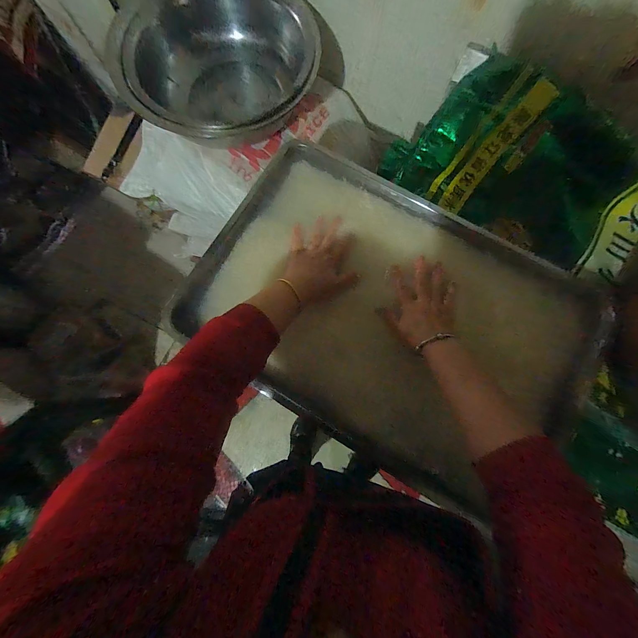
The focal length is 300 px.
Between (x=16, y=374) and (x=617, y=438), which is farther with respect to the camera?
(x=16, y=374)

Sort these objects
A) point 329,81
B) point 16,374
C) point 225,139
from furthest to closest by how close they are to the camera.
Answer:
point 16,374 > point 329,81 > point 225,139

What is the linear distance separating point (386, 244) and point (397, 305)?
106 mm

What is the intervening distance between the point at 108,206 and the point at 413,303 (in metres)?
1.505

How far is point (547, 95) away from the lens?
44.7 centimetres

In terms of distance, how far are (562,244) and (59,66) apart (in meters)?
1.941

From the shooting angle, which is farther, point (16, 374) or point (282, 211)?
point (16, 374)

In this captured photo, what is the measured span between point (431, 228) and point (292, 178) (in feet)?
0.818

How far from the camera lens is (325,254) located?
0.472 m

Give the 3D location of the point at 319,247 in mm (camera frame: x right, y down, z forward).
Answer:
(0, -115, 474)

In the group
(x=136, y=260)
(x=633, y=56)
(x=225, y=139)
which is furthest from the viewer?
(x=136, y=260)

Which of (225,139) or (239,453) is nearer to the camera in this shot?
(225,139)

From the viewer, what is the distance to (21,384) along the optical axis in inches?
40.68

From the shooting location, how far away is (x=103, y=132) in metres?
1.038

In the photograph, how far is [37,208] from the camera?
5.022 feet

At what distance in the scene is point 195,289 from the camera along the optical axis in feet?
1.510

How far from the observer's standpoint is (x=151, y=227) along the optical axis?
1400mm

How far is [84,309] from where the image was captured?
122.5 centimetres

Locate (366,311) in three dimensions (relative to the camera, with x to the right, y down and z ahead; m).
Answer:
(0.075, -0.012, 0.468)

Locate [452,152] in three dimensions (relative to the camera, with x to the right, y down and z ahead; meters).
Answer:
(0.226, -0.282, 0.501)

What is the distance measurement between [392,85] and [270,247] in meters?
0.460

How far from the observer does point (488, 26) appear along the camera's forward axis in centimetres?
48.2

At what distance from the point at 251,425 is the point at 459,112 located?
1169 millimetres
